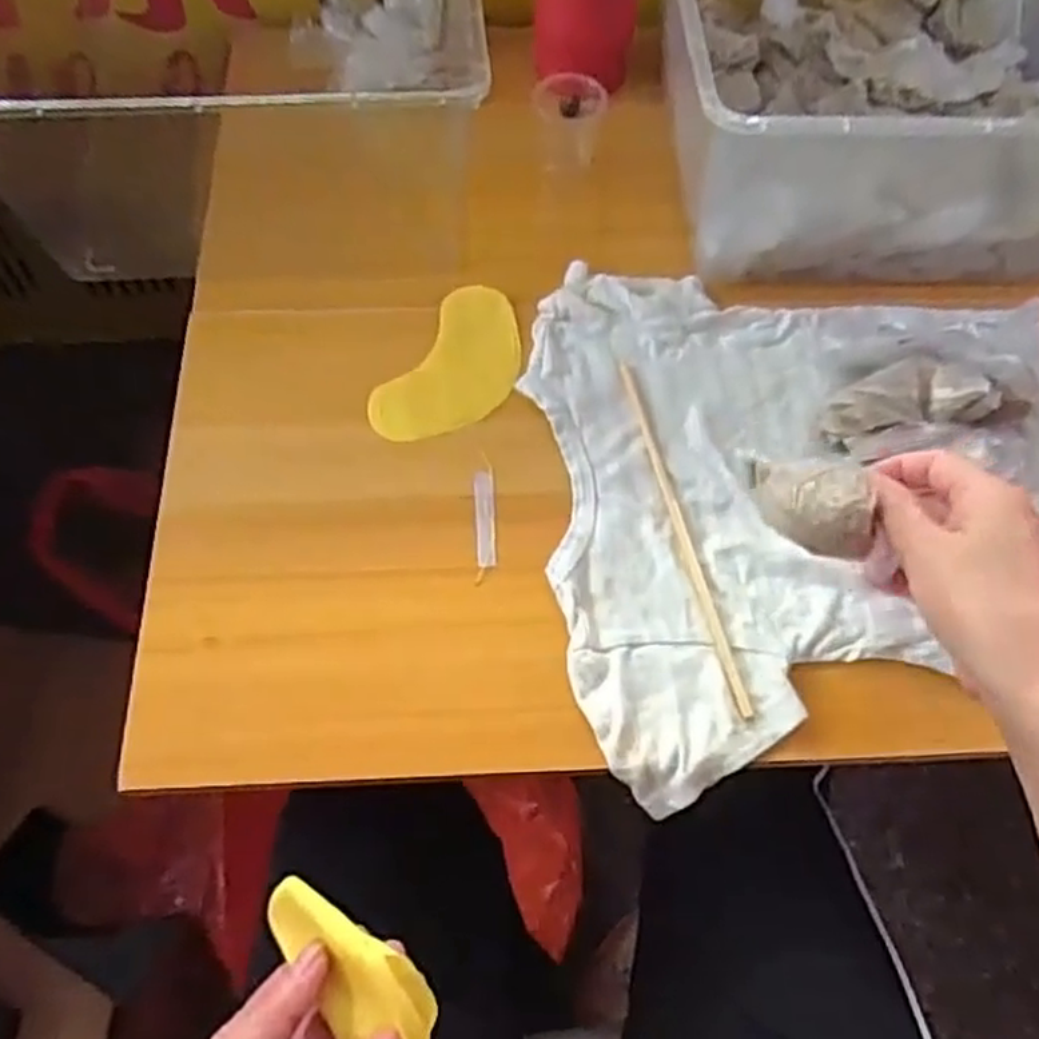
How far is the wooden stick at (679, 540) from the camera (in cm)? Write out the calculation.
Opposite edges: (620, 363), (747, 721)
Physical size ~ 21.2 cm
Size in pixels = sqrt((747 - 620)**2 + (721 - 363)**2) = 380 px
Focal length ~ 900 px
Depth = focal length * physical size / size in pixels = 900 * 21.2 / 380 = 50.2 cm
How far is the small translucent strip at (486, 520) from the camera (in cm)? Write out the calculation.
Opposite edges: (482, 469), (487, 570)
Physical size ~ 5.7 cm
Size in pixels = sqrt((487 - 482)**2 + (570 - 469)**2) = 101 px
Depth = focal length * physical size / size in pixels = 900 * 5.7 / 101 = 50.8 cm
